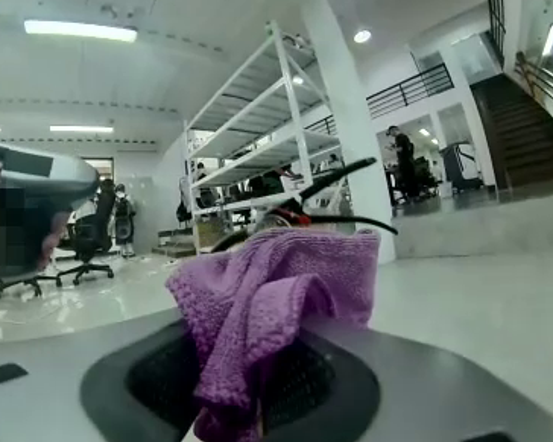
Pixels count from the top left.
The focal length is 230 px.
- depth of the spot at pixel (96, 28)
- 1.32m.
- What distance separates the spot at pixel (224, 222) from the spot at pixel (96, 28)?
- 2.70m.
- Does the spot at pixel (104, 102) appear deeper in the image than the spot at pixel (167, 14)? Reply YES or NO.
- YES.
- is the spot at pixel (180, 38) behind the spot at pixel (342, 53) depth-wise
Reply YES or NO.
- YES.
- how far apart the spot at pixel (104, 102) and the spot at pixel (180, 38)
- 2.06m.
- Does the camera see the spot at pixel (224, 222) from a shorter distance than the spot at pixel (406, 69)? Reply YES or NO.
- YES.
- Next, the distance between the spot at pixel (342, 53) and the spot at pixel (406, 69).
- 6.13m.
